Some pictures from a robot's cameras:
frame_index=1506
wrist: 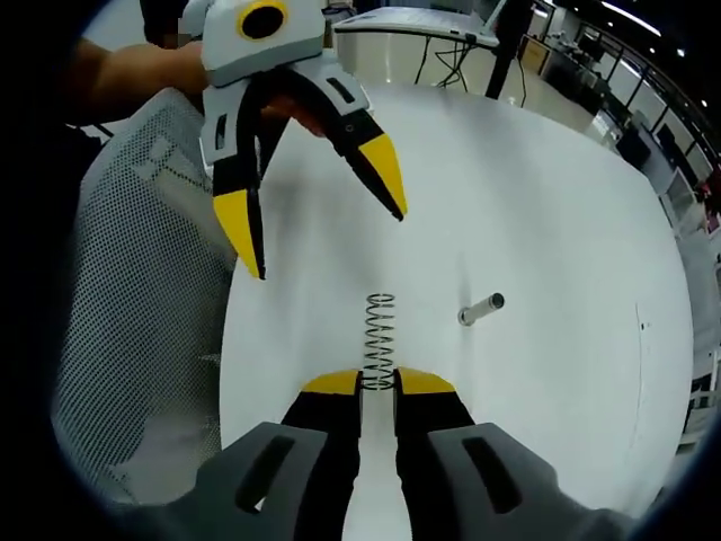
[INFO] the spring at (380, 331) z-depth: 19.3 centimeters.
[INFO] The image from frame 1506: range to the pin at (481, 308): 15.9 centimeters.
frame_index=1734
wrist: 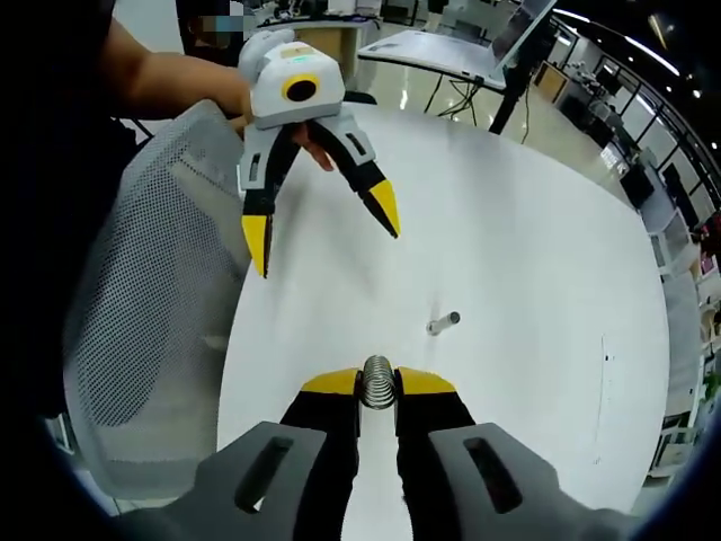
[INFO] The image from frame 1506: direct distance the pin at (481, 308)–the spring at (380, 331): 8.3 centimeters.
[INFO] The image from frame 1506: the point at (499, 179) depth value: 26.6 centimeters.
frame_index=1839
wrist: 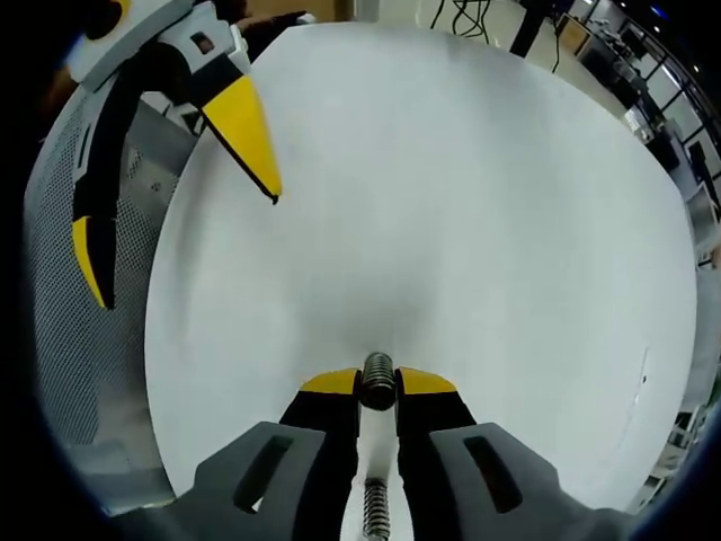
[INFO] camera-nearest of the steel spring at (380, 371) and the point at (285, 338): The steel spring at (380, 371).
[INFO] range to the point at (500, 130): 17.2 centimeters.
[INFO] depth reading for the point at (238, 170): 16.1 centimeters.
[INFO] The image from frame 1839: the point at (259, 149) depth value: 6.6 centimeters.
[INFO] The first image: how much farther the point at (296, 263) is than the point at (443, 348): 2.9 centimeters.
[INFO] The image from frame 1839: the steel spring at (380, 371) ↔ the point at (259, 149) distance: 10.9 centimeters.
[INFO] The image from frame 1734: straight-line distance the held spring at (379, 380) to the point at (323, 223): 22.7 centimeters.
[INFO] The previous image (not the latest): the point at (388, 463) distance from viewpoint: 18.5 centimeters.
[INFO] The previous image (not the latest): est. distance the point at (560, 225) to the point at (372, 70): 263.2 centimeters.
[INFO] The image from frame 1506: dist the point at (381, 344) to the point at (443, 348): 5.3 centimeters.
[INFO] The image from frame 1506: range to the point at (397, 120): 30.8 centimeters.
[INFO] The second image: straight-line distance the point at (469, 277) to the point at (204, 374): 36.0 centimeters.
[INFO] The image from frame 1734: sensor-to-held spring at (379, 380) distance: 10.5 centimeters.
